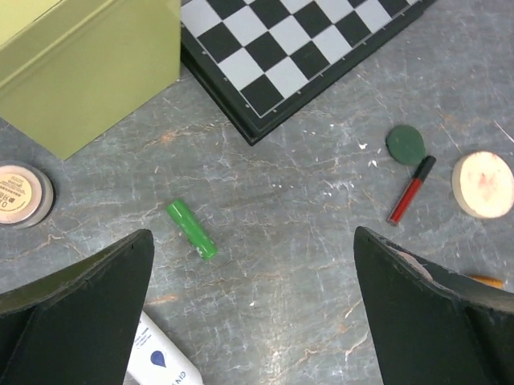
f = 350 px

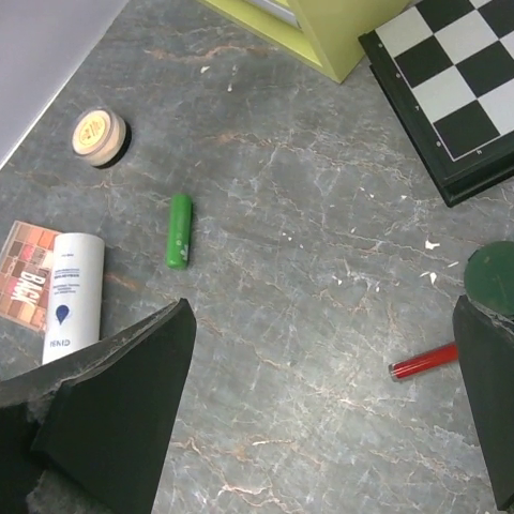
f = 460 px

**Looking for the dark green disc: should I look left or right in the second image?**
right

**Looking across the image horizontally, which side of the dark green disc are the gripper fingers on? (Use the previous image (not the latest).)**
left

